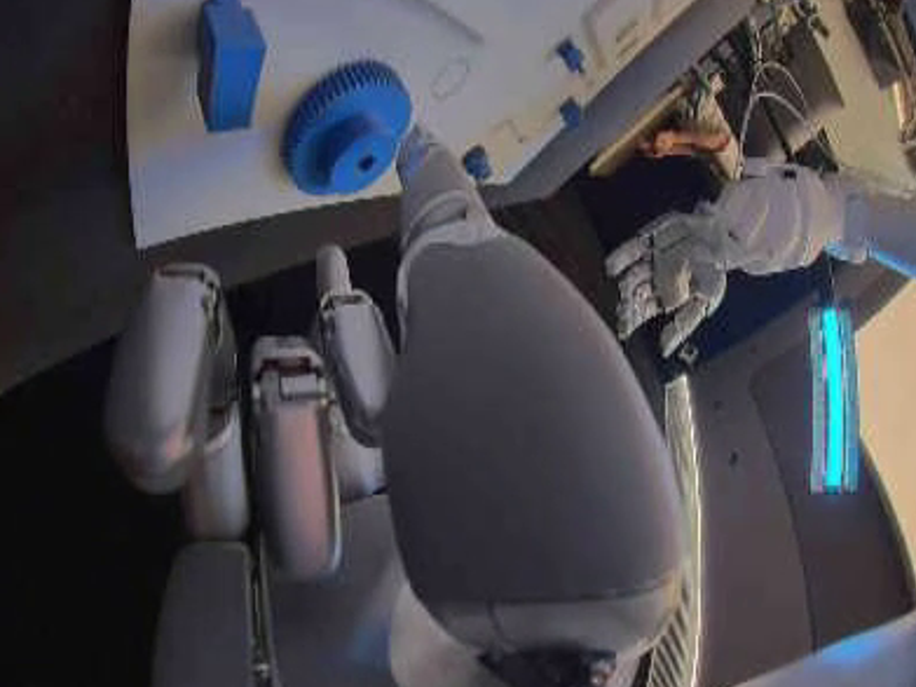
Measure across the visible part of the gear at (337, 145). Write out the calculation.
Physical span ~ 5.6 cm
Edges: (314, 192), (379, 62)
Span in the image = sqrt((379 - 314)**2 + (192 - 62)**2) = 145 px
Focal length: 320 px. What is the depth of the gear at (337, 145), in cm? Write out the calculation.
Depth = focal length * physical span / span in the image = 320 * 5.6 / 145 = 12.4 cm
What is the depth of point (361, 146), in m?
0.124
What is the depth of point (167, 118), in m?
0.078
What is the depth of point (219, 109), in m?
0.064
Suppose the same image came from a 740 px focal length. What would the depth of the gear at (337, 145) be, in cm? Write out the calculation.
Depth = focal length * physical span / span in the image = 740 * 5.6 / 145 = 28.6 cm
